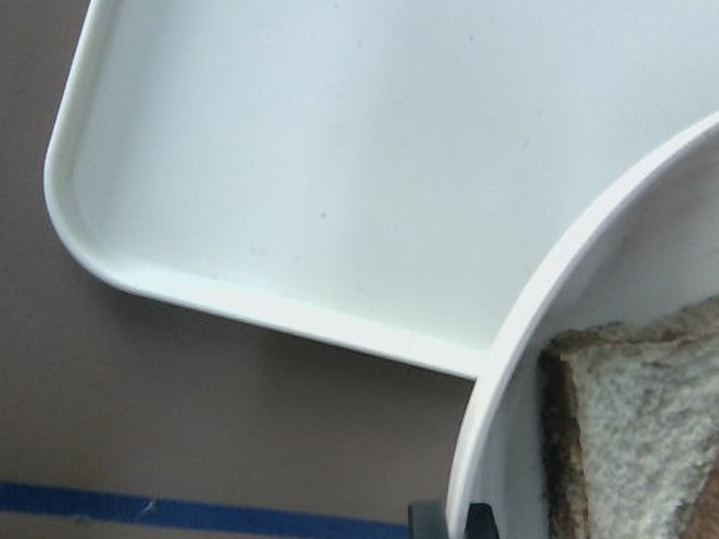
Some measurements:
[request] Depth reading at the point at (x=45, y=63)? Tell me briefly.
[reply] I'd say 0.216 m.
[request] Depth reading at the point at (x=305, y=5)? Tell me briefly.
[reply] I'd say 0.231 m.
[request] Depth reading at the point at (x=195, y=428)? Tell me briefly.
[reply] I'd say 0.247 m.
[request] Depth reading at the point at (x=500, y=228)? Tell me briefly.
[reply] I'd say 0.266 m.
